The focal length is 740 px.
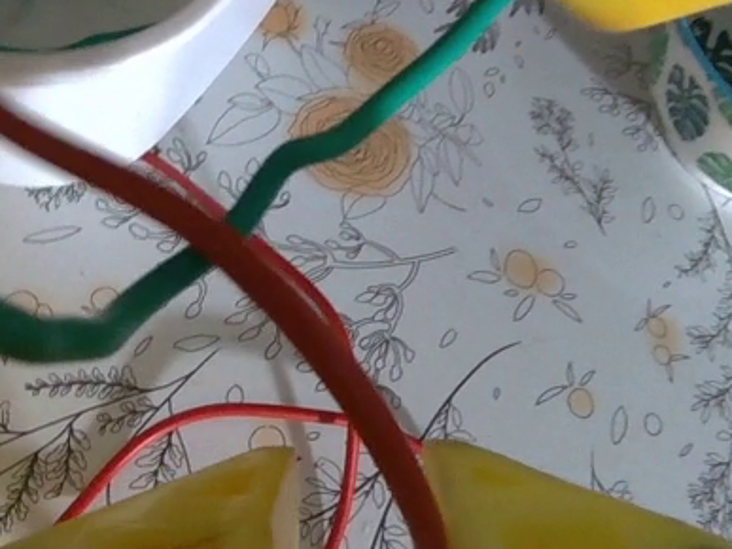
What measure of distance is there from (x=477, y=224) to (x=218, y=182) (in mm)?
80

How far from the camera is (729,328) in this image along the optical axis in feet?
0.78

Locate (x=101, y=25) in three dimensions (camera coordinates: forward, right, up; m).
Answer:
(0.218, -0.082, 0.076)

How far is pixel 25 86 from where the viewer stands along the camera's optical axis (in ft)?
0.45

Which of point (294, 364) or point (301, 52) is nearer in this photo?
point (294, 364)

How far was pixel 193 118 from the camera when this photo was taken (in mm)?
217

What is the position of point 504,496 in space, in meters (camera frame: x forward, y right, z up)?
(0.078, 0.014, -0.023)

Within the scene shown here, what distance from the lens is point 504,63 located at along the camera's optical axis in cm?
26.4

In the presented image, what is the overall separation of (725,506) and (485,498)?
16.4 centimetres

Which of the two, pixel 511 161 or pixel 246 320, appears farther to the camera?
pixel 511 161

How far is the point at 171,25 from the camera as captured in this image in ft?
0.48

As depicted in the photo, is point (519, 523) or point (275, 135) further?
point (275, 135)

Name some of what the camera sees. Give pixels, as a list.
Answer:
- red cable (322,343)

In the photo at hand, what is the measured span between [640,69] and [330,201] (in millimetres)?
146

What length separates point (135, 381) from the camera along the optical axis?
180mm

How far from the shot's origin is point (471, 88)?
0.25 m

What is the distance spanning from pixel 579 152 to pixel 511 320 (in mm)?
74

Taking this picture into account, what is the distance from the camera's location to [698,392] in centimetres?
22.4
